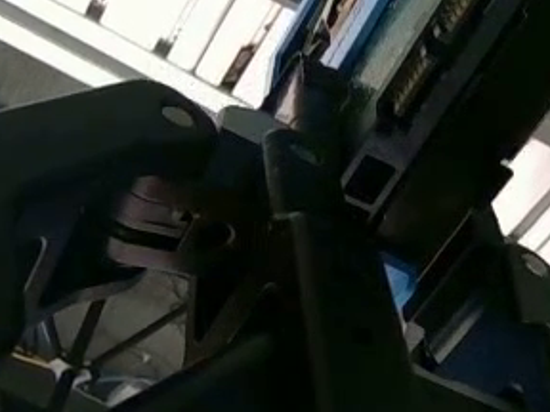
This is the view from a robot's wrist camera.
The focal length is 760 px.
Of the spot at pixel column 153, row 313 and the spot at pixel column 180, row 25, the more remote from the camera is the spot at pixel column 153, row 313.
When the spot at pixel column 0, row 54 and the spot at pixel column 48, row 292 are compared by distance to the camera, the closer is the spot at pixel column 48, row 292.
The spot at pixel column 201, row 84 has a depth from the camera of 0.425 m.
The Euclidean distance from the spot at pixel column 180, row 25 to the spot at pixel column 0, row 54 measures 1.033 m.
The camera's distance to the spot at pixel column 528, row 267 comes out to 0.120 m.
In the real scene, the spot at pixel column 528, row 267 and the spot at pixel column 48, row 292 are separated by 0.072 m, point to point.
